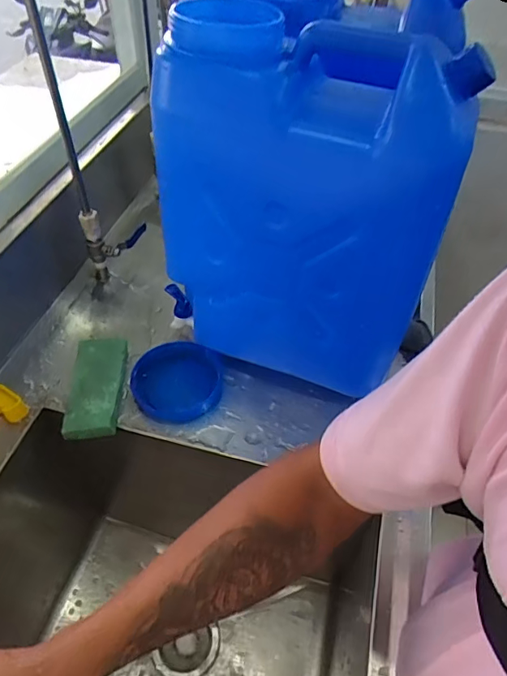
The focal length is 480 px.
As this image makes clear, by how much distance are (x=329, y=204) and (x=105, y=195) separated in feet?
2.059

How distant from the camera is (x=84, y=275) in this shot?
786mm

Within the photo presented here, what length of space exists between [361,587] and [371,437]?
0.668 meters

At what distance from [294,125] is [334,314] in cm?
21.1

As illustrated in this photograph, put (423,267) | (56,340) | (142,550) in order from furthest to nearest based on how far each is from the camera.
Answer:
(142,550) > (56,340) > (423,267)

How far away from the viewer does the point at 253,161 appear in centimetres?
46.7

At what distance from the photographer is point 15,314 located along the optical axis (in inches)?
27.11

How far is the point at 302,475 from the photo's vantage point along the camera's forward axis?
0.352 metres

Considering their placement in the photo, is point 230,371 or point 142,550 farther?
point 142,550

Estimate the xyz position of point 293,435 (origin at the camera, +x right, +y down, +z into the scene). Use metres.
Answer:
(0.053, 0.129, 0.642)

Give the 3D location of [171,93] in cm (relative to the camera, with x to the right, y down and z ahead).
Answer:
(-8.0, -23.7, 46.4)

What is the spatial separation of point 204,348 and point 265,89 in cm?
36.3

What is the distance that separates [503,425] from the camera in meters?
0.232

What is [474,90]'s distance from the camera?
1.403ft

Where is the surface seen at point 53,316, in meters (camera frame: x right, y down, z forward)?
(-0.315, -0.035, 0.756)

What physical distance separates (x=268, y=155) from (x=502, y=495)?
35.2 cm

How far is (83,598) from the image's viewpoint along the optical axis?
851 millimetres

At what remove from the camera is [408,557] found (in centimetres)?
50.3

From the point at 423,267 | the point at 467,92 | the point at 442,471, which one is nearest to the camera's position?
the point at 442,471

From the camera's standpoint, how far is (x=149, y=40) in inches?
29.71

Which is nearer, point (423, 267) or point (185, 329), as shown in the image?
point (423, 267)

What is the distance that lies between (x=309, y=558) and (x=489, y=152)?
887mm

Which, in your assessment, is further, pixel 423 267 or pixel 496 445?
pixel 423 267
